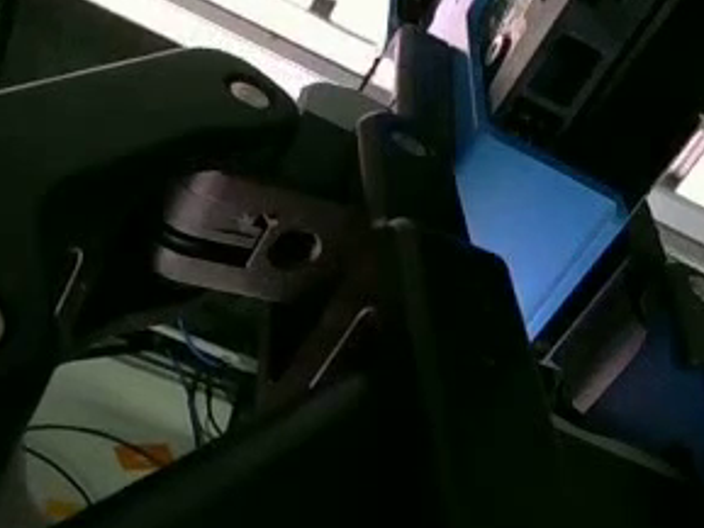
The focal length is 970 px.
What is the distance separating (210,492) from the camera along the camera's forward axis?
2.79 inches

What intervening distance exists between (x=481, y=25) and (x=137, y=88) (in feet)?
0.225

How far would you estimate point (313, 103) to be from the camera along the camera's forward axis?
123 millimetres

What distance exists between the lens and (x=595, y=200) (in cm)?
12.4

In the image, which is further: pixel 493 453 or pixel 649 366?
pixel 649 366

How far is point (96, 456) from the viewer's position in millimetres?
1531

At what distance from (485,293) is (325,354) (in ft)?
0.058

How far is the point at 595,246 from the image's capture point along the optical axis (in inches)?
5.02

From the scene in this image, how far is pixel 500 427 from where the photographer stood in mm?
78

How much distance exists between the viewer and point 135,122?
98 millimetres

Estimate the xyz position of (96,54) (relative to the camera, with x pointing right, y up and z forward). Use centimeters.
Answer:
(-33.8, 27.8, 128.5)

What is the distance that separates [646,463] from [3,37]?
4.349 ft

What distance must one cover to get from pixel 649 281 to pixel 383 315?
0.158 ft

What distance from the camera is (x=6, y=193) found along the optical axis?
83mm

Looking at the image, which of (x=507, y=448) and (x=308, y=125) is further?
(x=308, y=125)

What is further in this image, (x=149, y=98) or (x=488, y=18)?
(x=488, y=18)

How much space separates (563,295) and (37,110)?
0.240ft

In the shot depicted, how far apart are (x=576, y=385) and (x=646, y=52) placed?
0.044m

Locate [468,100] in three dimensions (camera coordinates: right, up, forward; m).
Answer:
(0.016, 0.022, 0.130)

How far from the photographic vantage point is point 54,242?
0.284 feet

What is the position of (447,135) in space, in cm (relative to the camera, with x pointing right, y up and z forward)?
(1.3, 1.7, 12.7)

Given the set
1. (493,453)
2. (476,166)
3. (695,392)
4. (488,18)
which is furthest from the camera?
(488,18)

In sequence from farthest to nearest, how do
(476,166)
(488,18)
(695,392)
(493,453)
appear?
(488,18) → (476,166) → (695,392) → (493,453)
